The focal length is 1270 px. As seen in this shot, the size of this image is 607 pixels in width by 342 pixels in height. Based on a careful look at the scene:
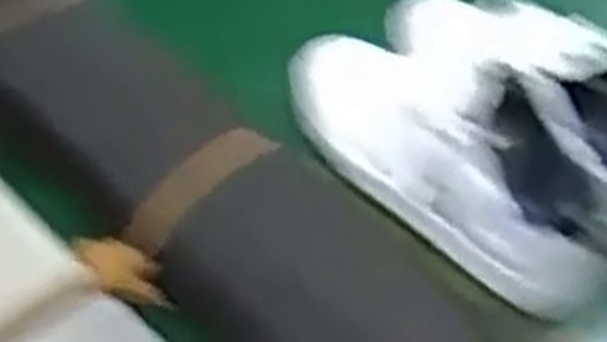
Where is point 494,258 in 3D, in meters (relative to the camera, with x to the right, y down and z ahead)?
(0.134, 0.061, 0.916)

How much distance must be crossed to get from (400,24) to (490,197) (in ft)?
0.730

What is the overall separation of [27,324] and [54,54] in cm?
25.2

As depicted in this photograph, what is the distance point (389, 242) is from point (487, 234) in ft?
0.372

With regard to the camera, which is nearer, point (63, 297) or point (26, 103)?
point (63, 297)

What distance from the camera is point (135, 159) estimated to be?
39.25 inches

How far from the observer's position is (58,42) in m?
0.988

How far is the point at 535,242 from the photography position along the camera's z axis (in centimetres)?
89.6

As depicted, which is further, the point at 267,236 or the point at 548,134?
the point at 267,236

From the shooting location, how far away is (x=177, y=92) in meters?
0.999

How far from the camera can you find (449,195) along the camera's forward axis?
35.69 inches

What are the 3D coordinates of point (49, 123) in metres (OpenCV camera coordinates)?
(-0.201, -0.038, 0.990)

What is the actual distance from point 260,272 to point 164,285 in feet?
0.496

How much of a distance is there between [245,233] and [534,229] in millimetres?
239

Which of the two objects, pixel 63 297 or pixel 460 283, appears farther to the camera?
pixel 460 283

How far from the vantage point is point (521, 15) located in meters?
0.974

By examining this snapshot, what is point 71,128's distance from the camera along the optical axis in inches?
39.07

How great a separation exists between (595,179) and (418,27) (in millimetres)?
206

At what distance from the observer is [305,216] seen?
101.5 cm

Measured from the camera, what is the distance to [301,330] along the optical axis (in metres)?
0.997

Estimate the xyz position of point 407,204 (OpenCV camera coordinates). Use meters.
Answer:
(0.075, 0.024, 0.929)
